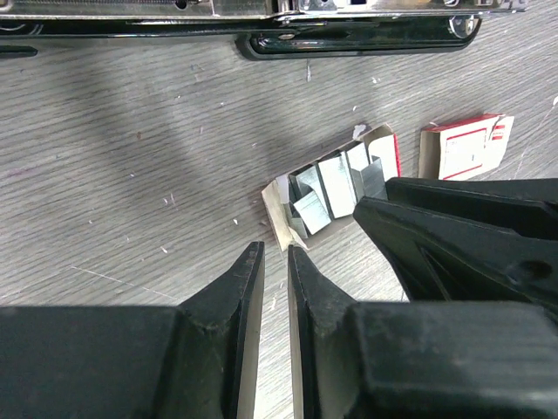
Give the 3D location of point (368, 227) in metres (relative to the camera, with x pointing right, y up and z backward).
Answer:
(0.039, -0.007, -0.148)

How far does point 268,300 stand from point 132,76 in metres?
0.127

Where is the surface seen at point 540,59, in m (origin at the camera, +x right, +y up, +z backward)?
(0.200, 0.116, -0.259)

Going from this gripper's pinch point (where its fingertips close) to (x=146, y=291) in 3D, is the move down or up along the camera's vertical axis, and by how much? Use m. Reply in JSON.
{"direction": "down", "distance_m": 0.018}

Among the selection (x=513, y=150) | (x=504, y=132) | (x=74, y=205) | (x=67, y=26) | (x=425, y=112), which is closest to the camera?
(x=67, y=26)

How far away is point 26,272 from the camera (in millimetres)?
123

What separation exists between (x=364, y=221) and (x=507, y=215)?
0.173 feet

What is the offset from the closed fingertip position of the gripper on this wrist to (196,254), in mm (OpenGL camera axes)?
(-36, -3, -7)

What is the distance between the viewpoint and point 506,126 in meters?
0.228

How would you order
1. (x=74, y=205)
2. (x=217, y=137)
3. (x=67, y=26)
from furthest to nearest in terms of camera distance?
(x=217, y=137) > (x=74, y=205) > (x=67, y=26)

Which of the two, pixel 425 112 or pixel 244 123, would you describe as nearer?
pixel 244 123

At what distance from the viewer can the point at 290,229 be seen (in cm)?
17.1

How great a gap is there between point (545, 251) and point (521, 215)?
0.086 ft

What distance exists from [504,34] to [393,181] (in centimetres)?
16.2

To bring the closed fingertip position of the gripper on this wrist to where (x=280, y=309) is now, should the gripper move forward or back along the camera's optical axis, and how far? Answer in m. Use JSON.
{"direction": "forward", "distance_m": 0.045}

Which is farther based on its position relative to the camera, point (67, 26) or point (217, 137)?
point (217, 137)

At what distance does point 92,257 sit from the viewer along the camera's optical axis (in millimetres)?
134

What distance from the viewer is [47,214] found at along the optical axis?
122 mm

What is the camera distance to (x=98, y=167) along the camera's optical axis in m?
0.126

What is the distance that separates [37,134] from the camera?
0.113 m

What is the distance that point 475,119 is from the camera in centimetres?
22.6

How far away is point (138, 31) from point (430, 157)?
176 millimetres

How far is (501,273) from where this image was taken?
0.089 metres

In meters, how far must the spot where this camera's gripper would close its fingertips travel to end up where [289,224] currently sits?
0.024

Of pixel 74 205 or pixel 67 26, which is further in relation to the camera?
pixel 74 205

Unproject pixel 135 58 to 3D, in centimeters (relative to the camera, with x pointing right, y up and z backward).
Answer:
(-5.2, 5.5, -12.2)

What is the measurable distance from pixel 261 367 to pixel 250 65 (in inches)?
6.44
